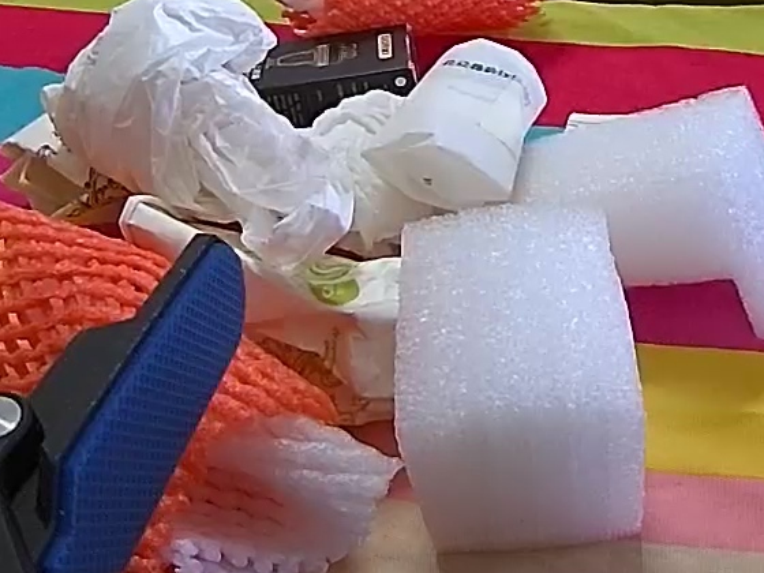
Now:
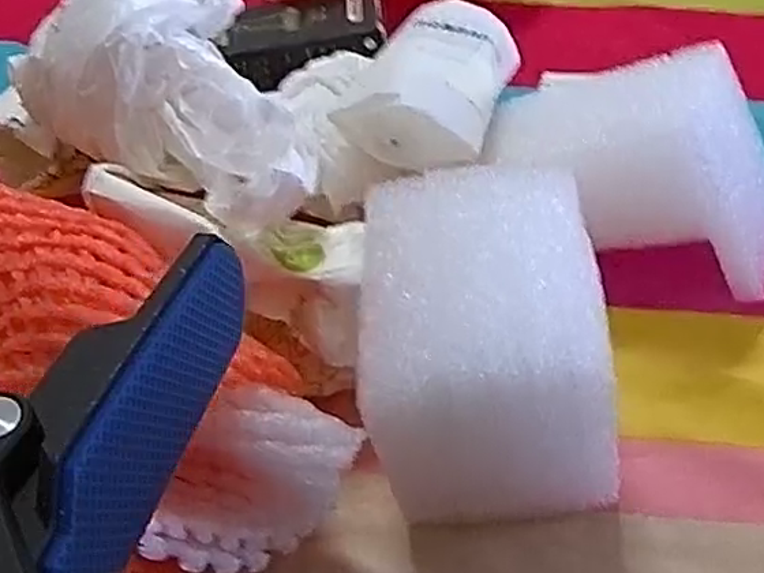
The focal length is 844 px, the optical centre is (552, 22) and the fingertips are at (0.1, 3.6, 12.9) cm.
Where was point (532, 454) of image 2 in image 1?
[561, 486]
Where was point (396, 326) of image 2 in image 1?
[431, 360]
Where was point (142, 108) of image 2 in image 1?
[179, 141]
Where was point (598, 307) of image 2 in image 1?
[627, 345]
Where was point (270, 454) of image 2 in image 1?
[306, 482]
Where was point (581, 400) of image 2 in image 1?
[611, 435]
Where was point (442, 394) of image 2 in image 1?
[477, 427]
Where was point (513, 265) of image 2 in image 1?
[545, 302]
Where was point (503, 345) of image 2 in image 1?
[536, 381]
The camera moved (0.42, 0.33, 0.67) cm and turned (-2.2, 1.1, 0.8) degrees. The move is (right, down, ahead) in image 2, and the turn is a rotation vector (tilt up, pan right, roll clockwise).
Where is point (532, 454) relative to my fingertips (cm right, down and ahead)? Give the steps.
Same point in image 1: (561, 486)
Lens distortion: too large to triangulate
Depth ~ 16.3 cm
Right of the camera ~ -0.4 cm
Down from the camera ~ 9.2 cm
From the fingertips = (right, down, depth) - fingertips = (-0.4, 9.2, 16.3) - (0.1, 3.6, 12.9) = (-0.5, 5.6, 3.4) cm
Between the fingers? no
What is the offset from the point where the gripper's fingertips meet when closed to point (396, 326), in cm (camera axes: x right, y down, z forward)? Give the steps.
Same point in image 1: (431, 360)
Lens distortion: too large to triangulate
Depth ~ 16.3 cm
Right of the camera ~ -3.2 cm
Down from the camera ~ 6.2 cm
From the fingertips = (right, down, depth) - fingertips = (-3.2, 6.2, 16.3) - (0.1, 3.6, 12.9) = (-3.3, 2.6, 3.4) cm
Between the fingers? no
